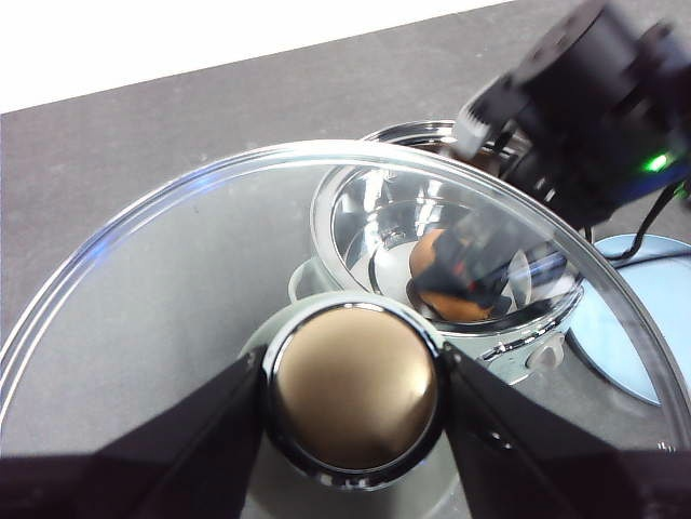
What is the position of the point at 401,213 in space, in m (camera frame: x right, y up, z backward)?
(0.046, 0.045, -0.469)

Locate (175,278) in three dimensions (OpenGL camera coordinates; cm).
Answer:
(-20.0, -2.0, -55.1)

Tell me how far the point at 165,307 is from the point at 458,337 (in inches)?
12.84

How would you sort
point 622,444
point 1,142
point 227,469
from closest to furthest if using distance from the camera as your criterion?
point 227,469, point 622,444, point 1,142

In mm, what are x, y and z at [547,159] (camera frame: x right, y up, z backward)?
(112, 58, -283)

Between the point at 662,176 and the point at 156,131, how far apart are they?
0.640m

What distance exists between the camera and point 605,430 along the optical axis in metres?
0.447

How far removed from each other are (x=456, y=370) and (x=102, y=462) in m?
0.075

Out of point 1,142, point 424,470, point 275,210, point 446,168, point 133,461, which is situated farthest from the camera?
point 1,142

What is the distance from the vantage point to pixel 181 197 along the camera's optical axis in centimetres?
15.7

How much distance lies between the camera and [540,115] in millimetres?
270

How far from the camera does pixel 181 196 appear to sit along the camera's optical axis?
159 mm

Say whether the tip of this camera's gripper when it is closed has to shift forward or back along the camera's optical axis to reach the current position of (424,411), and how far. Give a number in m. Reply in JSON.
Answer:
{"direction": "back", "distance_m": 0.025}

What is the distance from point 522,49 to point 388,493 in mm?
821

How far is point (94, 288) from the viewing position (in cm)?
54.5

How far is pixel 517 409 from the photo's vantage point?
0.092 m

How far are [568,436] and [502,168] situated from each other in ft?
0.798

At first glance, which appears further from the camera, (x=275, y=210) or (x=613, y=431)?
(x=275, y=210)

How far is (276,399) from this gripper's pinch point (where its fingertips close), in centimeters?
3.0

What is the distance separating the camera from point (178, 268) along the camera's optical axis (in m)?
0.559

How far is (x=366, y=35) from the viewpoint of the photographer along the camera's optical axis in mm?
832

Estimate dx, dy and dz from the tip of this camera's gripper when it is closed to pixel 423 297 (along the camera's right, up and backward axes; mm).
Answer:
(58, -4, -269)

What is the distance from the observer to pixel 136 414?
0.460 metres

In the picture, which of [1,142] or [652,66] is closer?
[652,66]

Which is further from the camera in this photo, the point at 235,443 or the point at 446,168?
the point at 446,168

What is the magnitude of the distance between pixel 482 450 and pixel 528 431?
0.013m

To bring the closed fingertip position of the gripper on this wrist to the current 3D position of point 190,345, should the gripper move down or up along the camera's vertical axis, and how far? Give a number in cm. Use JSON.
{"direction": "down", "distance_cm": 6.0}
